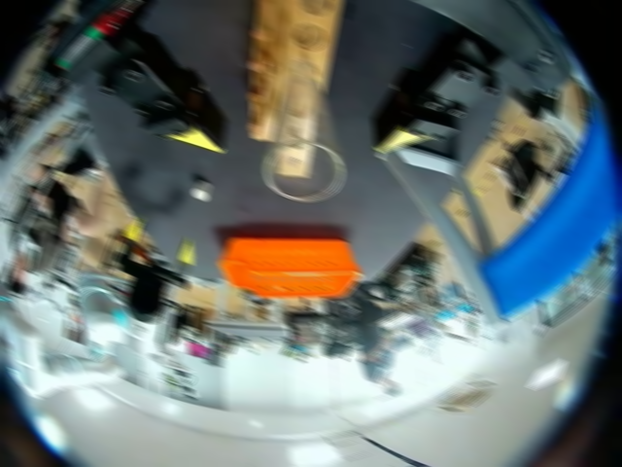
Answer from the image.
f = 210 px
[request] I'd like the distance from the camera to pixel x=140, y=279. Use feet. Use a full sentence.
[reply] From the lens, pixel x=140, y=279 is about 0.9 feet away.
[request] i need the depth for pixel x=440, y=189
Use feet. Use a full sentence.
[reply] The estimated depth of pixel x=440, y=189 from the camera is 1.1 feet.
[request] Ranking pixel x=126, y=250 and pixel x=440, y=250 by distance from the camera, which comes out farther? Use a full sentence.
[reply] Of pixel x=126, y=250 and pixel x=440, y=250, the more distant from the viewpoint is pixel x=440, y=250.
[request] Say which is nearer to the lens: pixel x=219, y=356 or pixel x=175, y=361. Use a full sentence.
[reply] In the depth comparison of pixel x=219, y=356 and pixel x=175, y=361, the closer one is pixel x=175, y=361.
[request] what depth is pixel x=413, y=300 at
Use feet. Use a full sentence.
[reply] Pixel x=413, y=300 lies at roughly 7.8 feet from the camera.
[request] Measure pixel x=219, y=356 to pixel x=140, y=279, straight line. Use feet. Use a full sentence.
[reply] The distance of pixel x=219, y=356 from pixel x=140, y=279 is about 16.7 feet.
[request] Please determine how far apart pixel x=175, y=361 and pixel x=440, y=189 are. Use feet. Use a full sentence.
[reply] As the crow flies, pixel x=175, y=361 to pixel x=440, y=189 is 8.4 feet.
